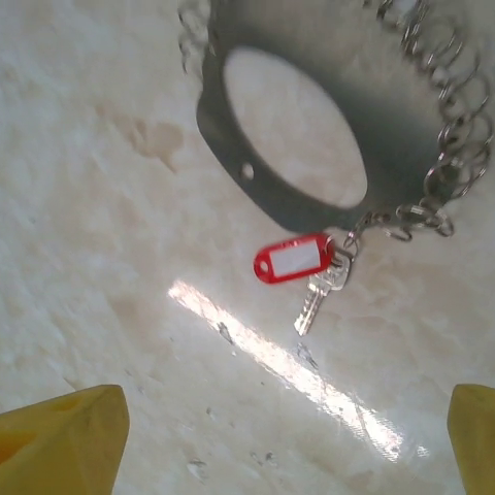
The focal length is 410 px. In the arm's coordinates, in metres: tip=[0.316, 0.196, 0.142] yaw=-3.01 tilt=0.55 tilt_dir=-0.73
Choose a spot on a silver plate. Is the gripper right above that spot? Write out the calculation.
Silver plate: pixel (337, 41)
Going straight down, the gripper lands at: (379, 307)
Offset right in the picture ≈ -0.021 m
Offset up in the picture ≈ 0.141 m
Picture right, in the arm's axes = (cos(yaw), sin(yaw)) = (cos(-3.01), sin(-3.01)) = (-0.991, -0.131)
Picture up, in the arm's axes = (-sin(yaw), cos(yaw)) = (0.131, -0.991)
Move = offset right × picture right + offset up × picture up = -0.021 × (-0.991, -0.131) + 0.141 × (0.131, -0.991) = (0.039, -0.137) m
Goal = tip + move = (0.316, 0.196) + (0.039, -0.137) = (0.355, 0.059) m
Distance to move = √(0.039² + (-0.137)²) = 0.142 m
Lined up (within 0.02 m)? 0.142 ≥ 0.02, so no
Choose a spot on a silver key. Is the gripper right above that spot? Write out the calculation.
Silver key: pixel (332, 278)
Going straight down, the gripper lands at: (379, 307)
Offset right in the picture ≈ -0.025 m
Offset up in the picture ≈ 0.014 m
Picture right, in the arm's axes = (cos(yaw), sin(yaw)) = (cos(-3.01), sin(-3.01)) = (-0.991, -0.131)
Picture up, in the arm's axes = (-sin(yaw), cos(yaw)) = (0.131, -0.991)
Move = offset right × picture right + offset up × picture up = -0.025 × (-0.991, -0.131) + 0.014 × (0.131, -0.991) = (0.027, -0.011) m
Goal = tip + move = (0.316, 0.196) + (0.027, -0.011) = (0.343, 0.185) m
Distance to move = √(0.027² + (-0.011)²) = 0.029 m
Lined up (within 0.02 m)? 0.029 ≥ 0.02, so no
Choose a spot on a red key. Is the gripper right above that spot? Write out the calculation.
Red key: pixel (300, 257)
Going straight down, the gripper lands at: (379, 307)
Offset right in the picture ≈ -0.043 m
Offset up in the picture ≈ 0.026 m
Picture right, in the arm's axes = (cos(yaw), sin(yaw)) = (cos(-3.01), sin(-3.01)) = (-0.991, -0.131)
Picture up, in the arm's axes = (-sin(yaw), cos(yaw)) = (0.131, -0.991)
Move = offset right × picture right + offset up × picture up = -0.043 × (-0.991, -0.131) + 0.026 × (0.131, -0.991) = (0.046, -0.020) m
Goal = tip + move = (0.316, 0.196) + (0.046, -0.020) = (0.362, 0.176) m
Distance to move = √(0.046² + (-0.020)²) = 0.050 m
Lined up (within 0.02 m)? 0.050 ≥ 0.02, so no
